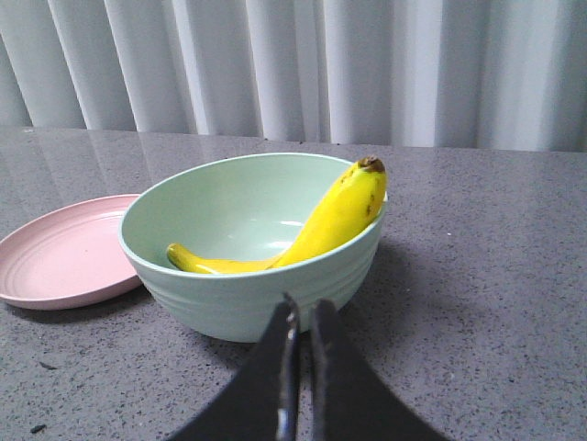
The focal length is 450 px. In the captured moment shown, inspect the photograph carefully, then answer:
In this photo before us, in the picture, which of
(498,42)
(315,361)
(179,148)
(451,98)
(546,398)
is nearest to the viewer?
(315,361)

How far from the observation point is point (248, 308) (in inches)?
10.41

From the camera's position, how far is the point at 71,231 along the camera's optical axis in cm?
51.3

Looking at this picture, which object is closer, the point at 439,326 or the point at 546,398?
the point at 546,398

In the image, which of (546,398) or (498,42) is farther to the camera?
(498,42)

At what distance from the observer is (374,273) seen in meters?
0.40

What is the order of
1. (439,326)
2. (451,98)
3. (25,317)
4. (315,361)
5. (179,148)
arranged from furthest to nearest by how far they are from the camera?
(179,148) > (451,98) > (25,317) > (439,326) > (315,361)

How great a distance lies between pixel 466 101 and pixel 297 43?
266mm

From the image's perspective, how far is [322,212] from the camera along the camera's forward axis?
0.974ft

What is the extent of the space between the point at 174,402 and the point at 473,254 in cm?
28.1

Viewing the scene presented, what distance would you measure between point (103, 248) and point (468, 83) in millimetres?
515

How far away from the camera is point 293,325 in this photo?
0.321ft

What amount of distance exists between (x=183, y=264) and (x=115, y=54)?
640 millimetres

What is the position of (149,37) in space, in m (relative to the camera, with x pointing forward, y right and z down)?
(0.792, -0.259, -0.303)

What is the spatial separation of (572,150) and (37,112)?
1015 mm

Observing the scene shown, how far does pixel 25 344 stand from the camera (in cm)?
36.2

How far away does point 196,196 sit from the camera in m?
0.41

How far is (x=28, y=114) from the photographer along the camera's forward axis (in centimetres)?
100.8

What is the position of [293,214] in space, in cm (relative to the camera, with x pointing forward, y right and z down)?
(41.9, -0.3, 0.3)

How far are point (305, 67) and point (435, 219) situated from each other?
354 millimetres

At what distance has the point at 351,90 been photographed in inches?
27.01

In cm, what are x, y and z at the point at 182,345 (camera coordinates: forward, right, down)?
(34.3, -8.7, 10.2)

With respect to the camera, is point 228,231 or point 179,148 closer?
point 228,231
